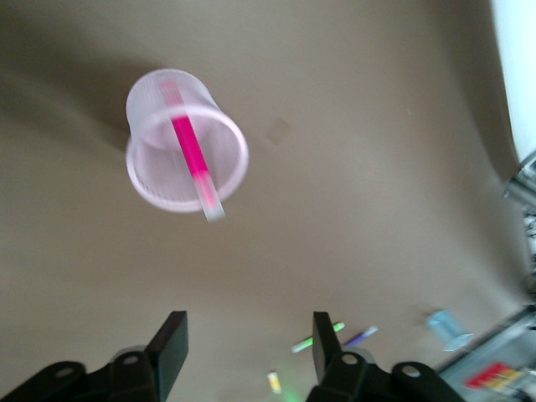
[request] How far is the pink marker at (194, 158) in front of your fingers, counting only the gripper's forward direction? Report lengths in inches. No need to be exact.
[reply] The pink marker at (194, 158): 5 in.
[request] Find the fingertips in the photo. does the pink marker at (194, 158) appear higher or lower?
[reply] The pink marker at (194, 158) is higher in the photo.
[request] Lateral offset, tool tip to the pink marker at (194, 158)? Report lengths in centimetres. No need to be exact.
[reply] 5 cm to the left, more or less.
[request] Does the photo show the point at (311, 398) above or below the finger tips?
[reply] In the photo, the point at (311, 398) is below the finger tips.
